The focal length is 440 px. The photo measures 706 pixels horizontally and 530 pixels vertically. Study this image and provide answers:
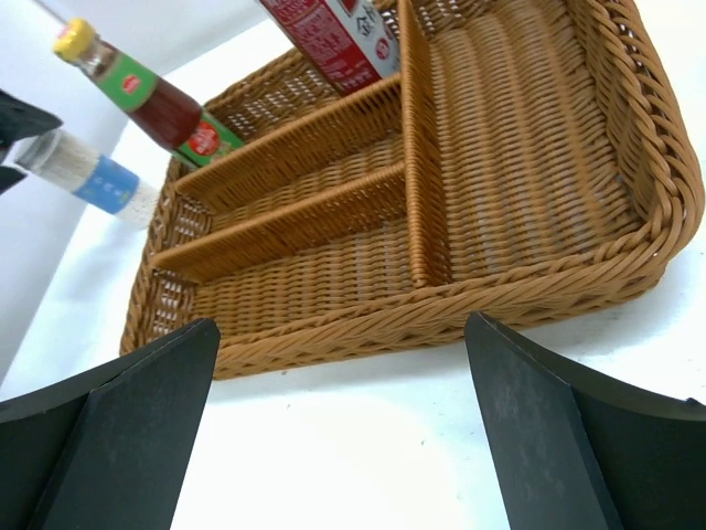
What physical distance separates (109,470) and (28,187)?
798 millimetres

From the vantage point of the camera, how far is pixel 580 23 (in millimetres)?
273

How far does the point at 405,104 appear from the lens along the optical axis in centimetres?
28.3

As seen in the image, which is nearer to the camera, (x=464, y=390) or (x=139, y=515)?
(x=139, y=515)

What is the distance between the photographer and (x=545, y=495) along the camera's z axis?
8.6cm

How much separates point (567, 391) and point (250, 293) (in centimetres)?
32.3

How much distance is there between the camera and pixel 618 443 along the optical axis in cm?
6.1

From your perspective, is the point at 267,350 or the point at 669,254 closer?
the point at 669,254

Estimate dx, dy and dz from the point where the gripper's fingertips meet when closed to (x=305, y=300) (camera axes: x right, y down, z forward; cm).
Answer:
(-3.4, 0.6, 18.9)

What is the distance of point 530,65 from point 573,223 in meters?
0.14

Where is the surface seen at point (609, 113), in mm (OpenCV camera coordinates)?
(146, -89, 246)

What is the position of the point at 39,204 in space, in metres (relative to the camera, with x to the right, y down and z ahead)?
(-0.522, -0.106, 0.709)

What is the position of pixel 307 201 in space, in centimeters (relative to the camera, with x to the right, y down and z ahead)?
(-3.4, -4.7, 30.7)

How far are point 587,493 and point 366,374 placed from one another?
0.736 ft

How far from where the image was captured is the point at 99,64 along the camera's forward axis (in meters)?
0.33

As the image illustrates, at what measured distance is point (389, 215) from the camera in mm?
314

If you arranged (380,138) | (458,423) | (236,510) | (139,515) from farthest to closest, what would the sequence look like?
(380,138) → (236,510) → (458,423) → (139,515)

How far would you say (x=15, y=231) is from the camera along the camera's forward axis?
0.68 meters

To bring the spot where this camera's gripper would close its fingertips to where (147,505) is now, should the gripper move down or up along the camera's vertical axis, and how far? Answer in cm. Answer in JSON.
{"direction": "down", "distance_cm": 3.5}

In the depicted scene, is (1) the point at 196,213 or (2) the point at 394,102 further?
(1) the point at 196,213

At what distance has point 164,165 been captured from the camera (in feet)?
1.99

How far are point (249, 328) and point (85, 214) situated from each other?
0.51m

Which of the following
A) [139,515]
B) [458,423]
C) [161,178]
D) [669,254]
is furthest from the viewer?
[161,178]

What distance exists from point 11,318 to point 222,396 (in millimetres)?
532

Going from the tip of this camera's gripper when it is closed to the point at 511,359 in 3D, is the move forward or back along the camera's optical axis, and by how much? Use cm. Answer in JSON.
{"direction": "back", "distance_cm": 4.5}

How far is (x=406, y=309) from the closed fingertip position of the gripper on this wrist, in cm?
7.7

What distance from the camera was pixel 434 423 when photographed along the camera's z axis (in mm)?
252
